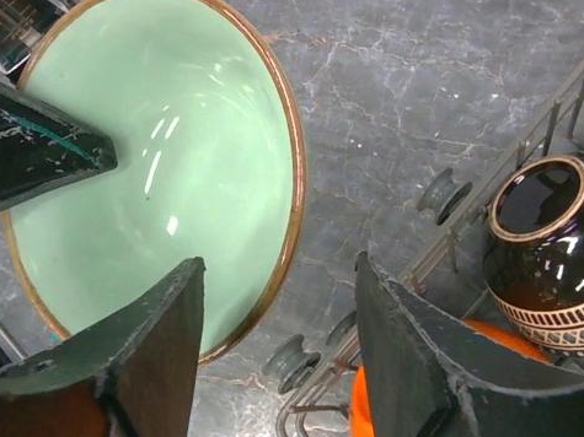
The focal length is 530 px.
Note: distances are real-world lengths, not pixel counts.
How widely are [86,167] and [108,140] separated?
0.044ft

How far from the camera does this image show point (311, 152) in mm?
407

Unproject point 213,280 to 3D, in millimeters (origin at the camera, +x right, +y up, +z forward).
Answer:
(-27, -21, 183)

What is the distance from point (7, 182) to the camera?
0.18 m

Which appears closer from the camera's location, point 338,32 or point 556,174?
point 556,174

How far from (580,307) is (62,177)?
22.5 centimetres

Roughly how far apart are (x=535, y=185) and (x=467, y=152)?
106mm

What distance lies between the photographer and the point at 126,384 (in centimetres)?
7.5

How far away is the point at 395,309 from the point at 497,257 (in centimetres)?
19.0

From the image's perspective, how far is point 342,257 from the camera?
0.38 m

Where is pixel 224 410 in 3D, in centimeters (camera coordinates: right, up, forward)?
(-4.7, -13.3, 36.9)

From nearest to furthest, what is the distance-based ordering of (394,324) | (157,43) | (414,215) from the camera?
1. (394,324)
2. (157,43)
3. (414,215)

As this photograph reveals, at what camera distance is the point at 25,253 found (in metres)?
0.19

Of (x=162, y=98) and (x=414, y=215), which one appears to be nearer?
(x=162, y=98)

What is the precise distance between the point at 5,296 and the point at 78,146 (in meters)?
0.33

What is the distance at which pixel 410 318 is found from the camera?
0.322 ft

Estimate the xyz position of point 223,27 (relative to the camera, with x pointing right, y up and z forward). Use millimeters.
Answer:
(-20, 57, 156)

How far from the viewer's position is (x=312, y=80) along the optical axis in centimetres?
42.6

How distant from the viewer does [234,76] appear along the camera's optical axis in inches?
7.01

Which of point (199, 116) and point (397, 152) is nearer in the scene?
point (199, 116)

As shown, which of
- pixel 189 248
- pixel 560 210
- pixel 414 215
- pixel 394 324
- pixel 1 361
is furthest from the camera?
pixel 1 361

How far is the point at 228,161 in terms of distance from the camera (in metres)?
0.19

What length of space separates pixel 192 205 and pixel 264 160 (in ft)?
0.12
